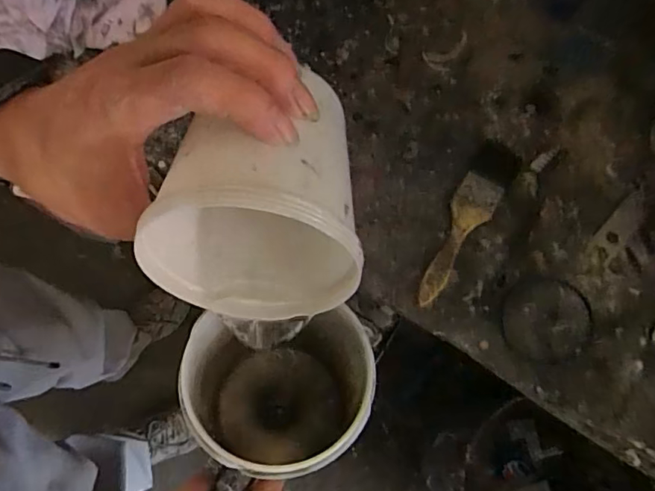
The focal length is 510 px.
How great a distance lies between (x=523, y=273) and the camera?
529mm

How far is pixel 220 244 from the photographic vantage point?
0.851 ft

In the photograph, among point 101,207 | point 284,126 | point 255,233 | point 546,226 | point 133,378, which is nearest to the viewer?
point 284,126

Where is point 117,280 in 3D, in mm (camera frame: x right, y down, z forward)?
(-522, 86, 1268)

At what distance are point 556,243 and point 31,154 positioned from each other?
48.3cm

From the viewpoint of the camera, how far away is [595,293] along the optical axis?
0.522 metres

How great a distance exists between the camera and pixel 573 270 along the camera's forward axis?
52.6 centimetres

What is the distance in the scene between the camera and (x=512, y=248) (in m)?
0.535

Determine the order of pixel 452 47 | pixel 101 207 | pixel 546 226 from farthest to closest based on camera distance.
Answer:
pixel 452 47 → pixel 546 226 → pixel 101 207

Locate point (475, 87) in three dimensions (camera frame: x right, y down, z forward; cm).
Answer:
(17.2, -18.3, 59.1)

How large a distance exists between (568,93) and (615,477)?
27.78 inches

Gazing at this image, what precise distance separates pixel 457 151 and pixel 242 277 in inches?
15.18

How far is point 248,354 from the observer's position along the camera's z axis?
355mm

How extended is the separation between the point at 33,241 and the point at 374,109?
1.048 metres

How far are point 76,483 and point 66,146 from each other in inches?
20.84

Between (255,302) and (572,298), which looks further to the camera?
(572,298)

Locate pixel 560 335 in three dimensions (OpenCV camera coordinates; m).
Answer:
(0.235, 0.090, 0.513)

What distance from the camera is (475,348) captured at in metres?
0.516

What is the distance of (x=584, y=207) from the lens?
0.545 metres

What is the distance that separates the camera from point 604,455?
36.69 inches

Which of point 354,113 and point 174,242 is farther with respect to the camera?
point 354,113

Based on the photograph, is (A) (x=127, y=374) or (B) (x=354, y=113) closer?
(B) (x=354, y=113)

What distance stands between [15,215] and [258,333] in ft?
4.093
